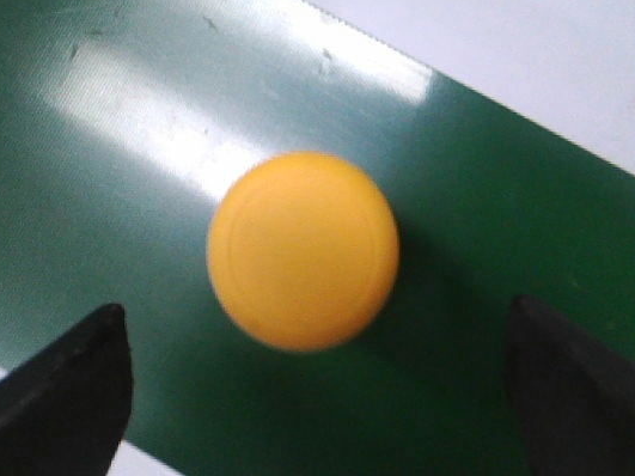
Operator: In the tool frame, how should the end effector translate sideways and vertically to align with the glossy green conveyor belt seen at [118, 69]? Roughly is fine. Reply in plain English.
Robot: Aligning the claw with the glossy green conveyor belt seen at [118, 69] in the gripper frame takes 7 cm left and 4 cm up.
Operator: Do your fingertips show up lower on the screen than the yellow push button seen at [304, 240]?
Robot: Yes.
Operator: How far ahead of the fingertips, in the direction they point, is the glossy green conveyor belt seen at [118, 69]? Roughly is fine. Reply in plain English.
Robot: Along where the gripper points, the separation between its tips and the glossy green conveyor belt seen at [118, 69] is 10 cm.
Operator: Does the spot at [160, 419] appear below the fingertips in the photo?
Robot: Yes.
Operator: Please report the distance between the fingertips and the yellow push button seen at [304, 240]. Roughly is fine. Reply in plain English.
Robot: The gap from the gripper tips to the yellow push button seen at [304, 240] is around 2 cm.
